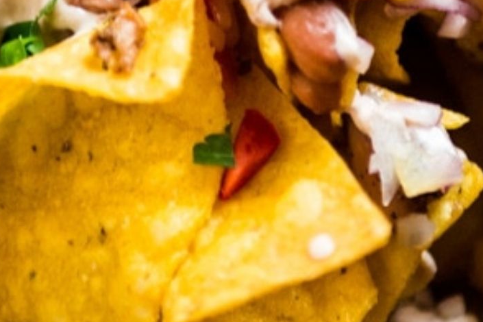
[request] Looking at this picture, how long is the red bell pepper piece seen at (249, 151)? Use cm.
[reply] Roughly 1.3cm.
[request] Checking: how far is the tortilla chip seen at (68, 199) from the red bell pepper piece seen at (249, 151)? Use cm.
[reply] Somewhere around 2.7cm.
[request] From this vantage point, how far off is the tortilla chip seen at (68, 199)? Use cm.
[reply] The tortilla chip seen at (68, 199) sits about 27.1cm away.
